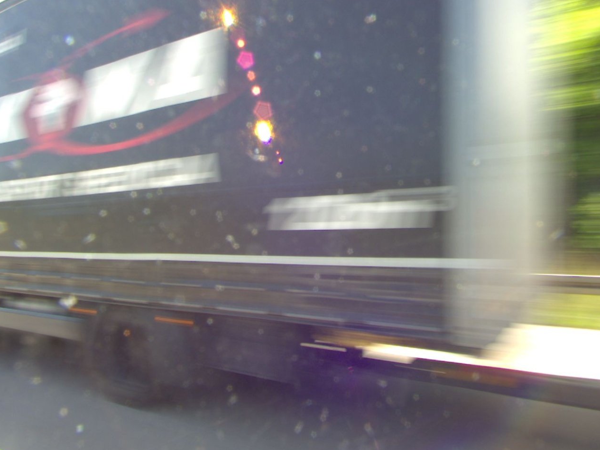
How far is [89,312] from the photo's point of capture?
4.42 metres

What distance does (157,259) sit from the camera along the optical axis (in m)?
3.76

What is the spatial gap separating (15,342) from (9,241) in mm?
2345

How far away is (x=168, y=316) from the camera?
4.06 metres

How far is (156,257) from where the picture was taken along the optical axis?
12.4ft

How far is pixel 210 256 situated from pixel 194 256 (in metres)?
0.18

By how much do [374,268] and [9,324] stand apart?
4.32 metres

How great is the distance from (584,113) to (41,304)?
11.6 meters

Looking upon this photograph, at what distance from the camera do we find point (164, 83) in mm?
3769

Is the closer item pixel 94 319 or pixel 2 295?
pixel 94 319

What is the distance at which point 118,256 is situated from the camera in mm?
4009

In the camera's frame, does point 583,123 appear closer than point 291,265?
No

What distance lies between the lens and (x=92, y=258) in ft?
13.8

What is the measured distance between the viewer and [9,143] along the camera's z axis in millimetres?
5033

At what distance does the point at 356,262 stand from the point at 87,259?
2690mm

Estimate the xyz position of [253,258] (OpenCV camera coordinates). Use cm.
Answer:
(-32, 23, 322)

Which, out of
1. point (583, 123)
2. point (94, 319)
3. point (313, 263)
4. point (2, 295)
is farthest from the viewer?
point (583, 123)

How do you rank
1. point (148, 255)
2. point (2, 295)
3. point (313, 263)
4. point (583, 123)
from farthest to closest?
point (583, 123) > point (2, 295) > point (148, 255) > point (313, 263)

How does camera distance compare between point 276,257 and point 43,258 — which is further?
point 43,258

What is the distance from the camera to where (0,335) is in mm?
7152

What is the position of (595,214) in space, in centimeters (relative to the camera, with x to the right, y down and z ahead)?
(687, -23, 1078)

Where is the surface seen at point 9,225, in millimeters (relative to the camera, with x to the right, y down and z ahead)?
(-3075, 13, 4950)

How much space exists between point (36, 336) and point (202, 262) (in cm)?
294
